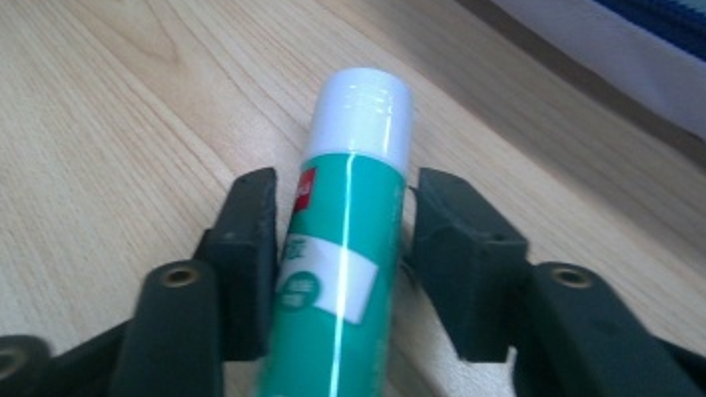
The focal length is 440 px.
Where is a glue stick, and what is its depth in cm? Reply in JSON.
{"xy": [342, 220], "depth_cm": 8.2}
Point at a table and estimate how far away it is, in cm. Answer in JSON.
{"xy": [38, 90], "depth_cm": 13.4}
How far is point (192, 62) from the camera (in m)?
0.140
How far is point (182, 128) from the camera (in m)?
0.128
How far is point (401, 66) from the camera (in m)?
0.141
